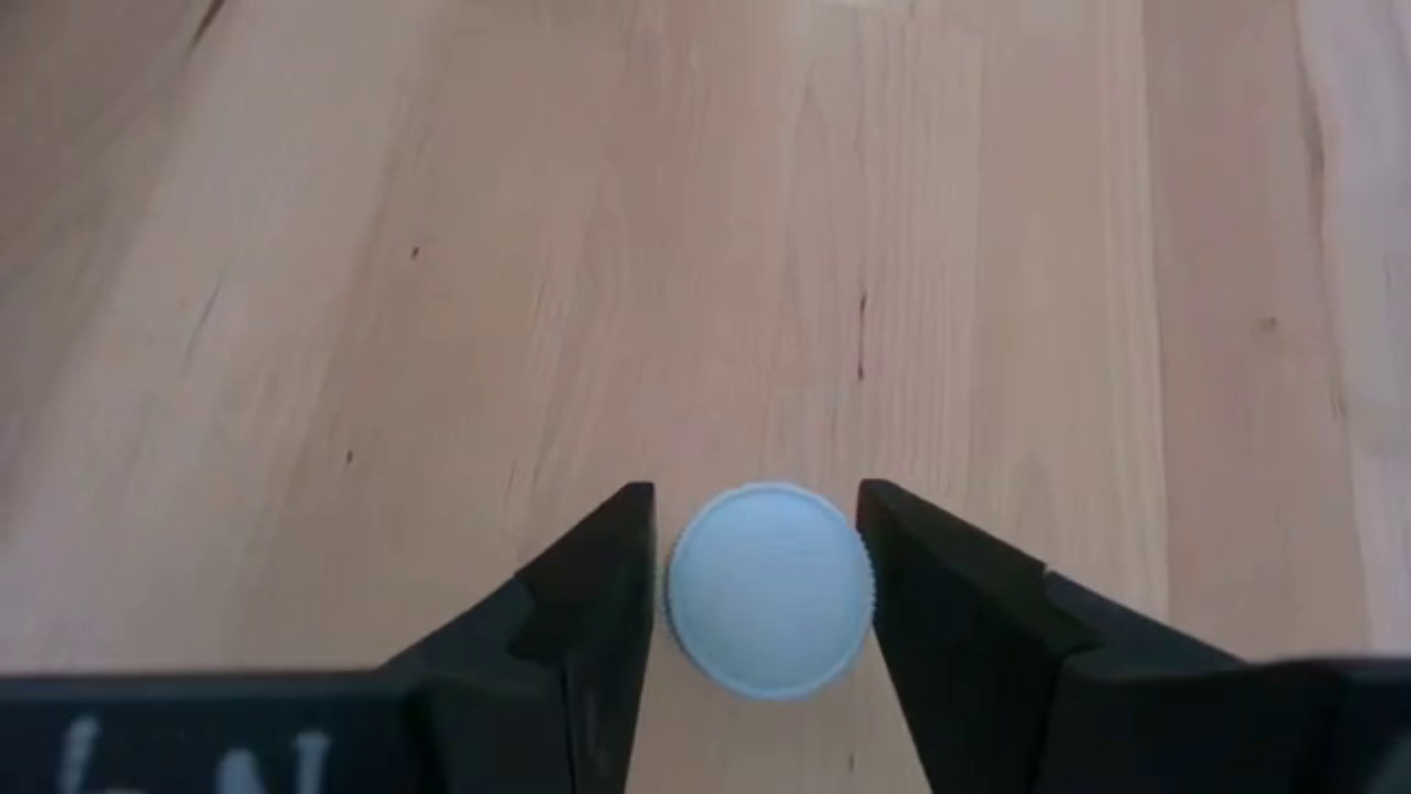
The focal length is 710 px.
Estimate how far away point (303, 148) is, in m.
0.164
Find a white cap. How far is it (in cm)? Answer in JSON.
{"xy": [772, 570], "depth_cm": 8.8}
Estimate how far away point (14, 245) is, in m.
0.150
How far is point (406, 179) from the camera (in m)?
0.164
